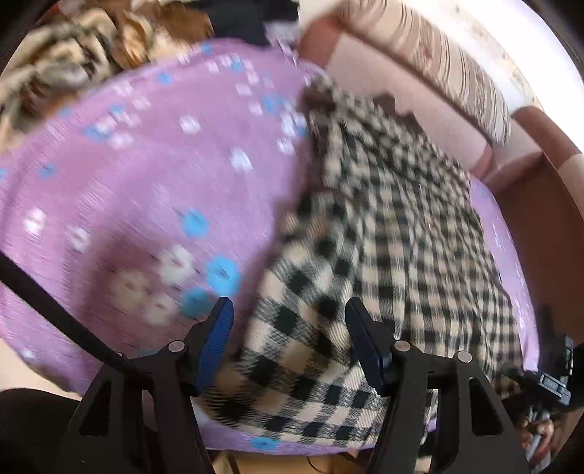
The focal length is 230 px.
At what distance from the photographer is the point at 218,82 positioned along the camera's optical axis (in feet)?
0.888

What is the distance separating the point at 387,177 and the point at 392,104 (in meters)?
0.366

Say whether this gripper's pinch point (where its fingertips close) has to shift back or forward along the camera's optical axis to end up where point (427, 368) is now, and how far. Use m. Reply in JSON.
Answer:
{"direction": "back", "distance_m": 0.073}

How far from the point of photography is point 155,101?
0.202 meters

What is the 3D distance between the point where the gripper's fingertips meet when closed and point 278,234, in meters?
0.073

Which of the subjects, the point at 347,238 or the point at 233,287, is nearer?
the point at 233,287

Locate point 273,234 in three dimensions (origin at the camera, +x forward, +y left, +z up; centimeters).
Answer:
(19.0, 1.5, 0.6)

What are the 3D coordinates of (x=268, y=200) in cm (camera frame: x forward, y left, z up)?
(20.5, 2.1, 3.8)

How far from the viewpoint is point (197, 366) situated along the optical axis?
64 millimetres

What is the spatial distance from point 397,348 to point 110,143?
0.881 ft

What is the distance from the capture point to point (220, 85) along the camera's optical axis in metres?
0.269

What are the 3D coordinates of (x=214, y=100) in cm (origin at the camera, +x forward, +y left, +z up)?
(24.6, 10.1, 19.0)

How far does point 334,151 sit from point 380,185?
7.8 cm

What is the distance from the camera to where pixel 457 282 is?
251 millimetres

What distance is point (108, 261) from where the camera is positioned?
4.73 inches

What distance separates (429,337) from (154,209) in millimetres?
271

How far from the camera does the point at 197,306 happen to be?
0.450 feet

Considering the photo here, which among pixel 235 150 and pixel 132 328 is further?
pixel 235 150

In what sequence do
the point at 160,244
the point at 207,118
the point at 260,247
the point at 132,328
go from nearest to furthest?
the point at 132,328
the point at 160,244
the point at 260,247
the point at 207,118

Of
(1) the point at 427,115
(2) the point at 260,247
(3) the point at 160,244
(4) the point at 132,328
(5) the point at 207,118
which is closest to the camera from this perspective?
(4) the point at 132,328

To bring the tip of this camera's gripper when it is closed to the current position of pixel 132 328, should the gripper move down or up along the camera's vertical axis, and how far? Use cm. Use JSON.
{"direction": "down", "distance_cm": 2.2}

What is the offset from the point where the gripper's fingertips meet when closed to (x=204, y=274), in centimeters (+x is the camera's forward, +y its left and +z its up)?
(1.9, 6.0, 1.2)

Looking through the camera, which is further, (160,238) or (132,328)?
(160,238)

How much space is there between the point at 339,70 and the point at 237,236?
58.3 centimetres

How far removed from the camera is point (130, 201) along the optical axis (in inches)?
5.52

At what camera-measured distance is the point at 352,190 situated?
233mm

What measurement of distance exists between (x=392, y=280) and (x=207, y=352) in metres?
0.172
